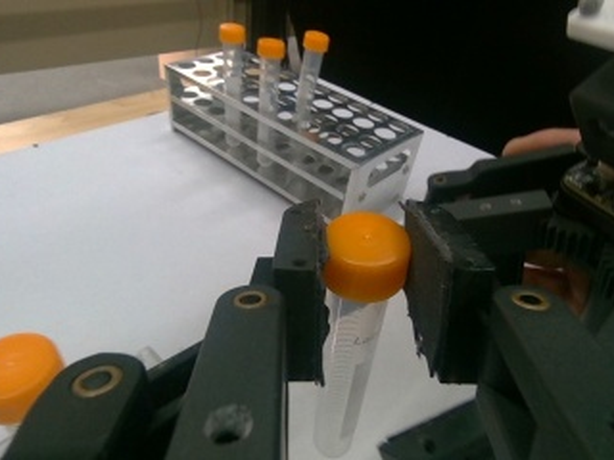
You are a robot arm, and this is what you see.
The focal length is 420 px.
> State how much farther from the camera the surface at <85, 71> is than the orange cap at <365, 257>. Use centimeters. Just the number.
217.4
> Depth-wise, which is further back, the surface at <221, 112> or the surface at <375, 77>?
surface at <375, 77>
> Range to the surface at <79, 267>? Use centimeters. Just the number.
29.8
